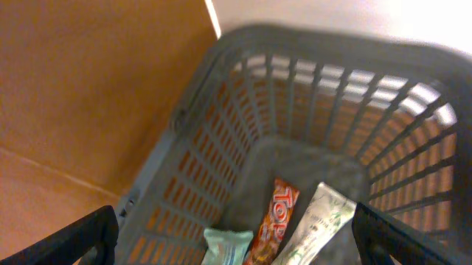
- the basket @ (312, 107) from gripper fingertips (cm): 32.8
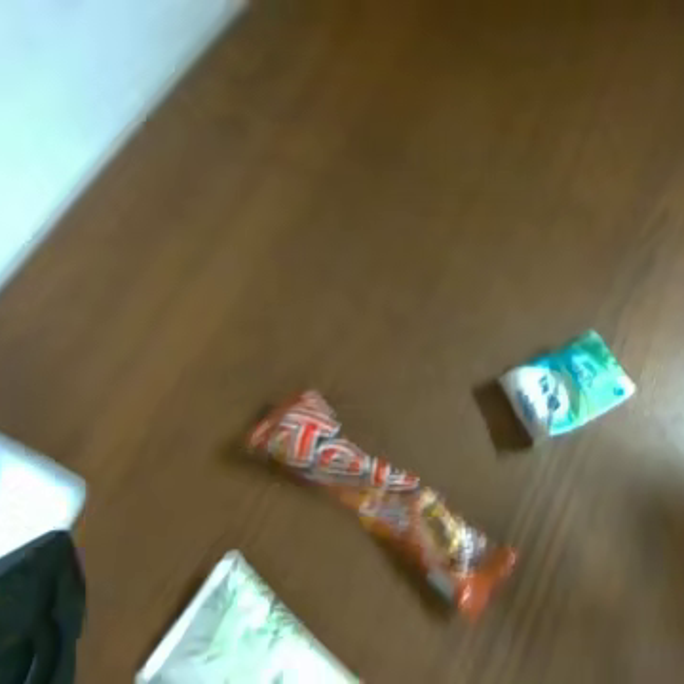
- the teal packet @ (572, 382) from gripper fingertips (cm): 35.6
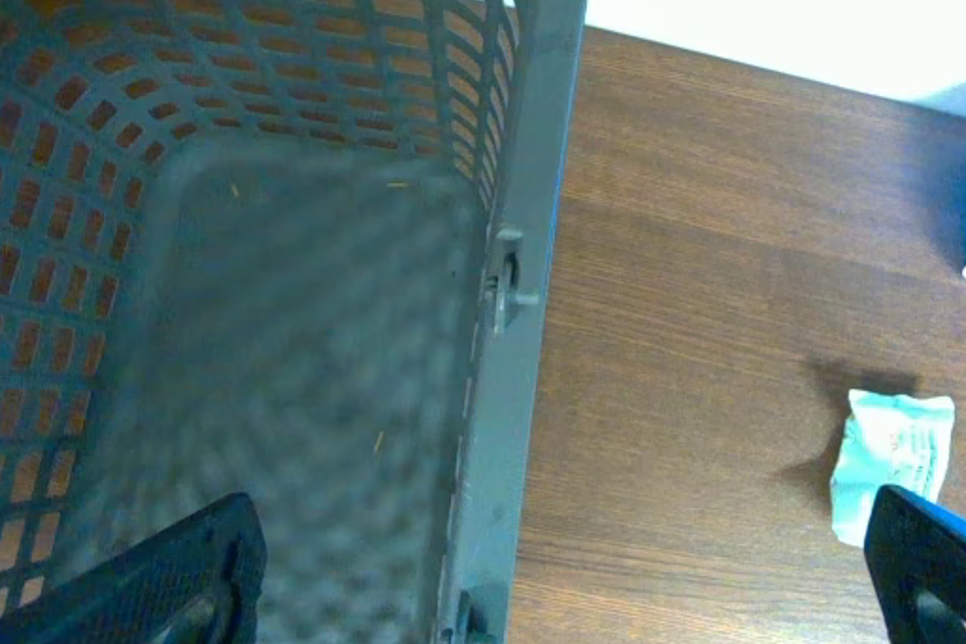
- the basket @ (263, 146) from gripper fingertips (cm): 43.8
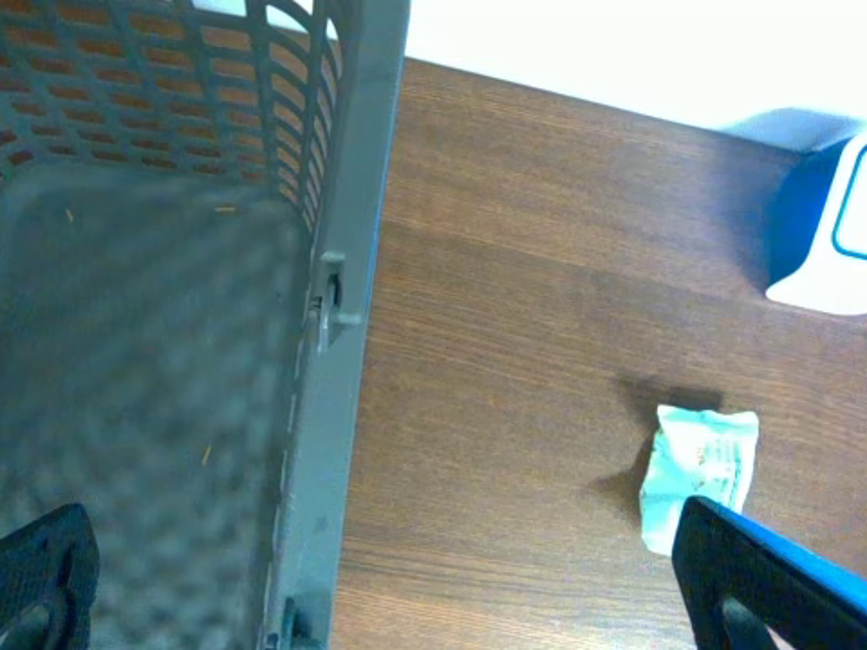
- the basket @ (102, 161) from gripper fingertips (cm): 43.1
